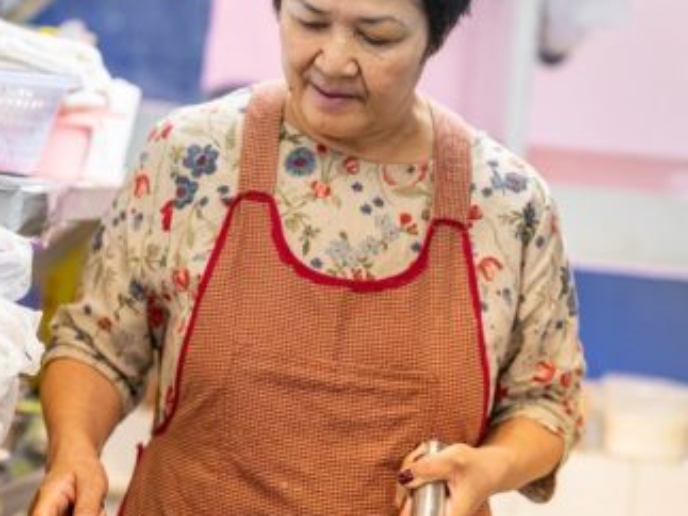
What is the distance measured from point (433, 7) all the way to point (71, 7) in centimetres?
346

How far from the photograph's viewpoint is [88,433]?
292 centimetres

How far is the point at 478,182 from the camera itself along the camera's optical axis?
3.13 meters

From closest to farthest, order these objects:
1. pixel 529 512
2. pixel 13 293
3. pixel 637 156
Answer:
pixel 13 293
pixel 529 512
pixel 637 156

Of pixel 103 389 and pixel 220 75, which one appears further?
pixel 220 75

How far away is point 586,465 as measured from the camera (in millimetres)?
5548

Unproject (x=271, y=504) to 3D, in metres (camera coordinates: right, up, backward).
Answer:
(-0.10, -0.33, -2.96)

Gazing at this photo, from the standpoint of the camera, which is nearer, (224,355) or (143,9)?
(224,355)

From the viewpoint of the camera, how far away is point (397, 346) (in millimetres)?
3005

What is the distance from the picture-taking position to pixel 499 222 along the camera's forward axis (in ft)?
10.2

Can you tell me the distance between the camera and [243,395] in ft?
9.75

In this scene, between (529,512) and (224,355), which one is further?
(529,512)

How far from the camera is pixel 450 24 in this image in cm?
301

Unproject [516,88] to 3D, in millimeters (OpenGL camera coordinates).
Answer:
(434, 425, -5608)

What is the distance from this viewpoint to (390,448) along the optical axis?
2995 millimetres

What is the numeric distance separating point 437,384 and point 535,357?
20 centimetres

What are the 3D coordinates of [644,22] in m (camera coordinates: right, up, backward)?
(1.02, 0.80, -7.61)

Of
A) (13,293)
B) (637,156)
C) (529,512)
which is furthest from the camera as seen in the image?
(637,156)

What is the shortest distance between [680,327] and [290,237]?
4.15 m

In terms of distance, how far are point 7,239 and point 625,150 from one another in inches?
195

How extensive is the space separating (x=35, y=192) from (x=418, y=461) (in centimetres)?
62

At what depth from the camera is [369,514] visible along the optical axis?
2.98 m

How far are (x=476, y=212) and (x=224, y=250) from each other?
0.36m
